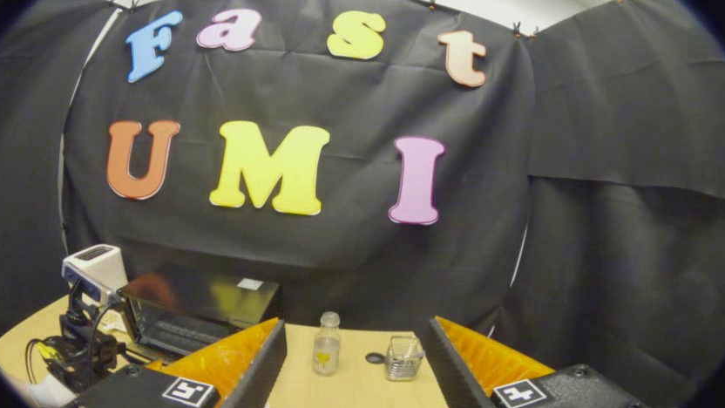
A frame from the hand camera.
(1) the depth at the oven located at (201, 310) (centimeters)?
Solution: Roughly 43.1 cm
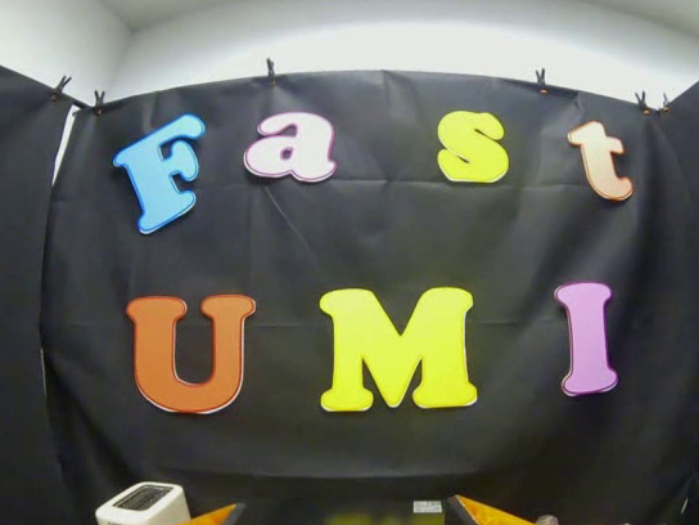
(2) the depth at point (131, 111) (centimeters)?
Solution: Roughly 99.2 cm
